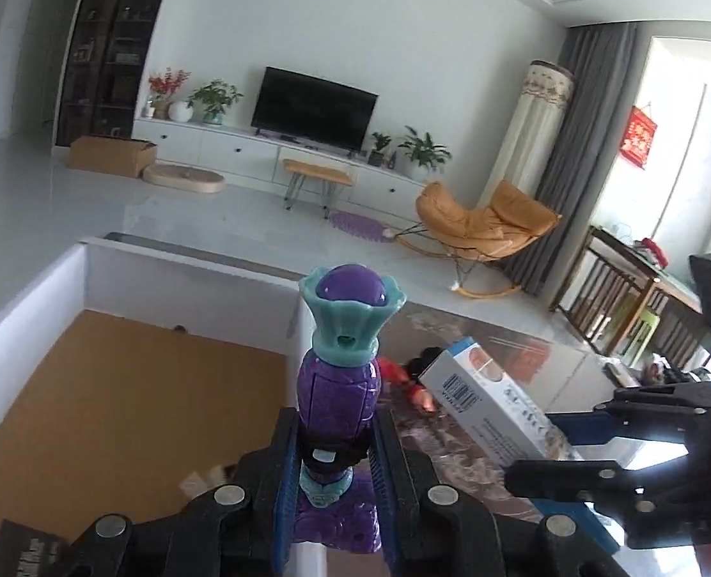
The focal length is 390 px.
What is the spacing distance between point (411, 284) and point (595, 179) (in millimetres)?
1538

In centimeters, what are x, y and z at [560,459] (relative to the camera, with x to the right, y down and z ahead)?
(11.0, 8.7, 17.3)

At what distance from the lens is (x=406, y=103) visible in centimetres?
274.3

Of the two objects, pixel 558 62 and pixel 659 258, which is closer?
pixel 659 258

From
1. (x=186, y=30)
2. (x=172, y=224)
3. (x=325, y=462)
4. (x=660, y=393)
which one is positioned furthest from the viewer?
(x=186, y=30)

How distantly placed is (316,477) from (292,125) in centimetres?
294.0

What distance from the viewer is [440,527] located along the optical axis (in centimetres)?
6.8

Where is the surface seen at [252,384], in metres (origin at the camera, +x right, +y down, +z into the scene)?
(-0.110, 0.103, 0.402)

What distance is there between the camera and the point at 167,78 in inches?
96.47

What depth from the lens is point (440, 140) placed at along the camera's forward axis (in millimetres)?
2878

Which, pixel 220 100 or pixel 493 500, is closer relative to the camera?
pixel 493 500

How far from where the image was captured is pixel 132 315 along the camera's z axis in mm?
422

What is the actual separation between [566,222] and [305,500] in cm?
280.5

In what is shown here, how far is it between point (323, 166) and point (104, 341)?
251.2 centimetres

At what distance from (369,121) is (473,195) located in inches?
40.45

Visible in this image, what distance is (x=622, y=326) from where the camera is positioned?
1.944 metres

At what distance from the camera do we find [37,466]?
218 millimetres

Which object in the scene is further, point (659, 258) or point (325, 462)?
point (659, 258)

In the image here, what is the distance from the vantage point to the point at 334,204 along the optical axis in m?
2.833

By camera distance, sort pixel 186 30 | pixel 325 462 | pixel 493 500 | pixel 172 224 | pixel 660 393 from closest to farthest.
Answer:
pixel 325 462 < pixel 660 393 < pixel 493 500 < pixel 172 224 < pixel 186 30

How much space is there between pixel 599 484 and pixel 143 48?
329.6 cm

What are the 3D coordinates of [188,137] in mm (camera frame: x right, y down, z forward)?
(-1198, -1133, 2546)

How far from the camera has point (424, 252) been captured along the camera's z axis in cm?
258.9
